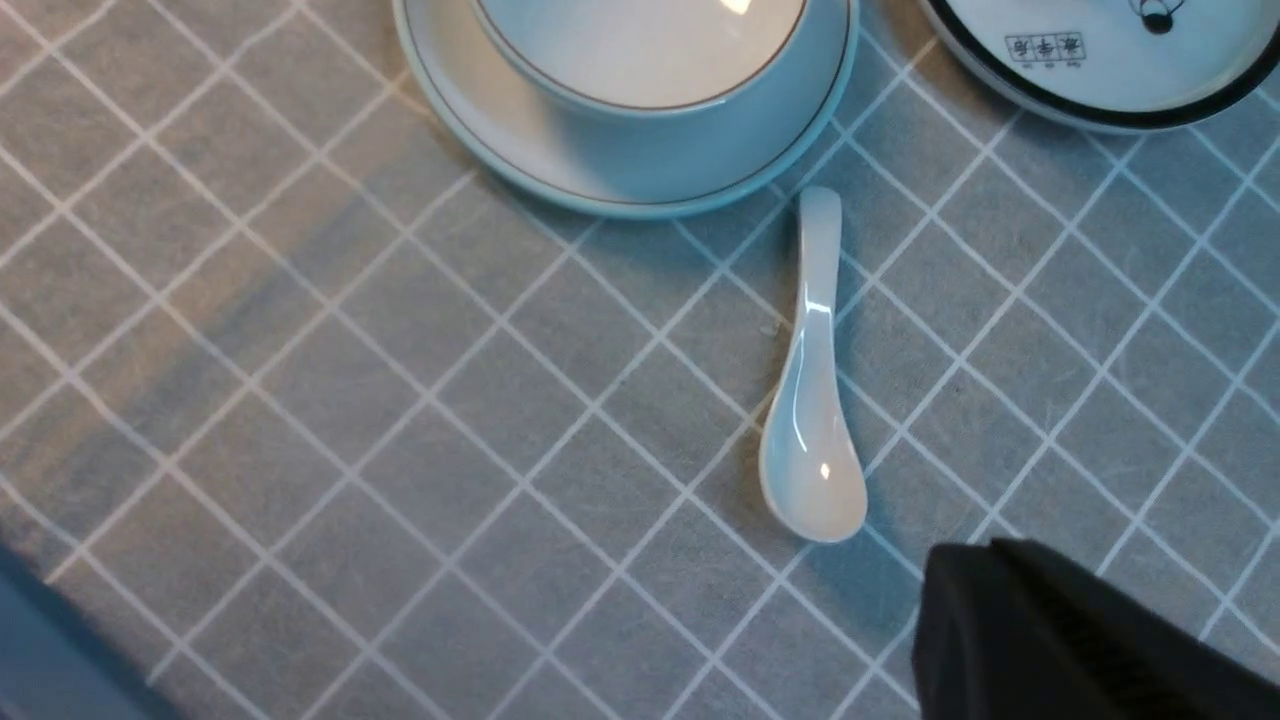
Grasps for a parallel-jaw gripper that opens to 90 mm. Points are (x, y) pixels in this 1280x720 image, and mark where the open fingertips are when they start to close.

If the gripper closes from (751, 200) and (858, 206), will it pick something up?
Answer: No

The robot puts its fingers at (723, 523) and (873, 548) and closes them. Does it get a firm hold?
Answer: No

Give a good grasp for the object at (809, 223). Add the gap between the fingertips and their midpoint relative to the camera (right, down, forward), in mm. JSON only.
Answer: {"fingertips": [[749, 357], [859, 364]], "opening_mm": 45, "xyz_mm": [58, -6, 356]}

